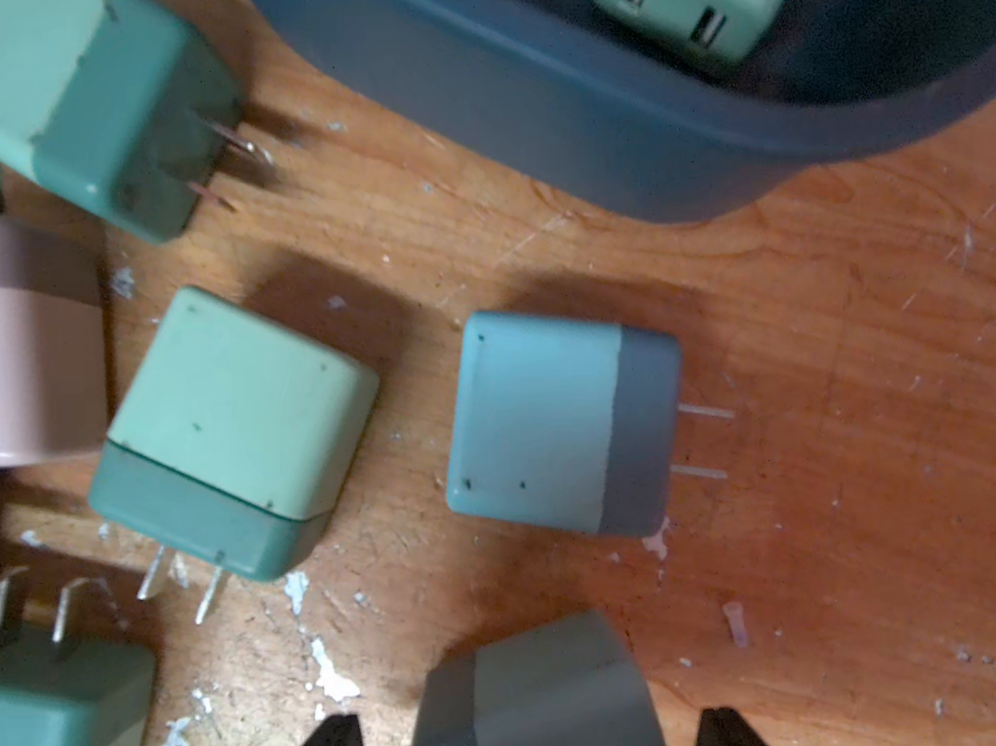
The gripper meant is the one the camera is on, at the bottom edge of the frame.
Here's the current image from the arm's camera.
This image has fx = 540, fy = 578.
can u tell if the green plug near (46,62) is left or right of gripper left
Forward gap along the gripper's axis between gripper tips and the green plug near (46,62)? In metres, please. about 0.057 m
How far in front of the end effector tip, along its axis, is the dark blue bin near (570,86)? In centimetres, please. about 2.3 cm
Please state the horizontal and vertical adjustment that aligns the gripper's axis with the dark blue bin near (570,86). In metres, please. right by 0.005 m; up by 0.094 m
